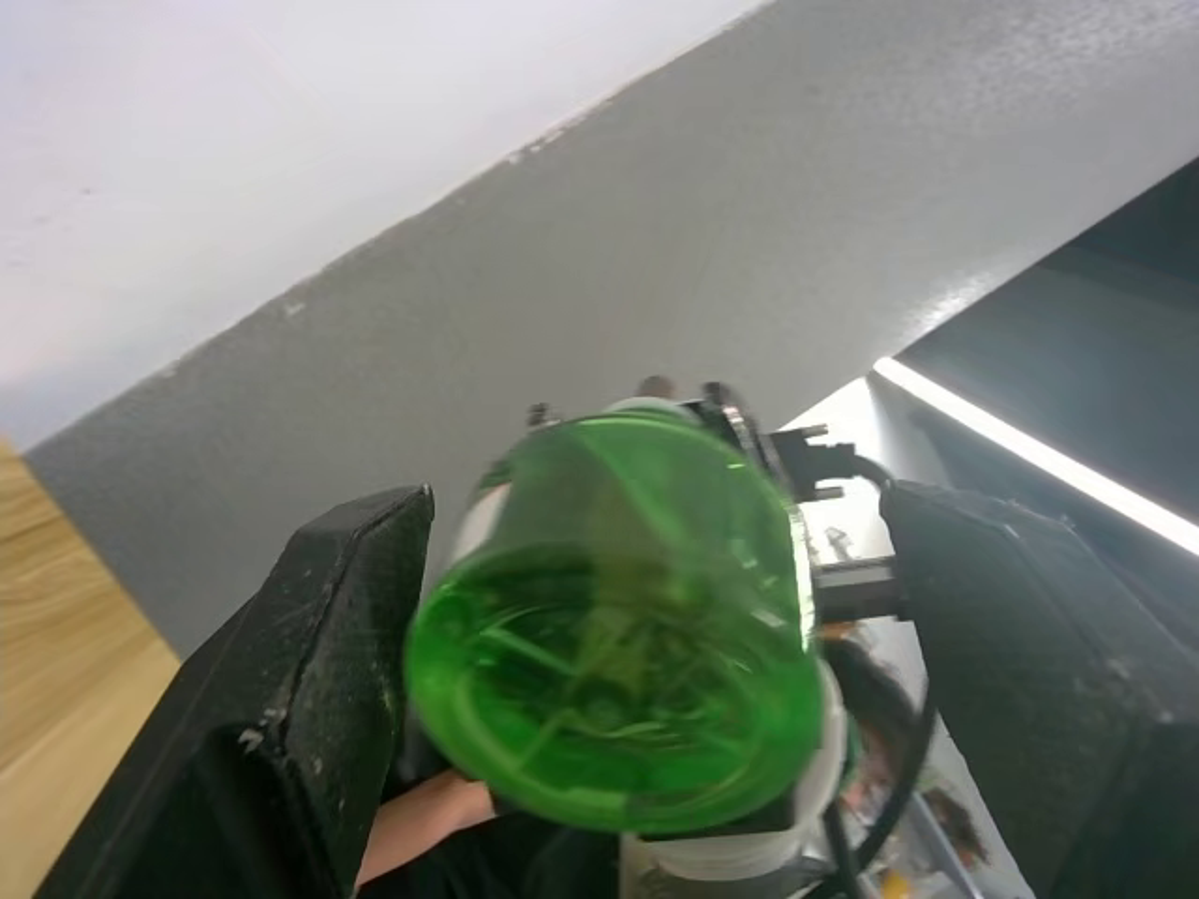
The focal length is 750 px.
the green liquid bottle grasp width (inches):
1.6
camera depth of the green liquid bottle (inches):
2.8
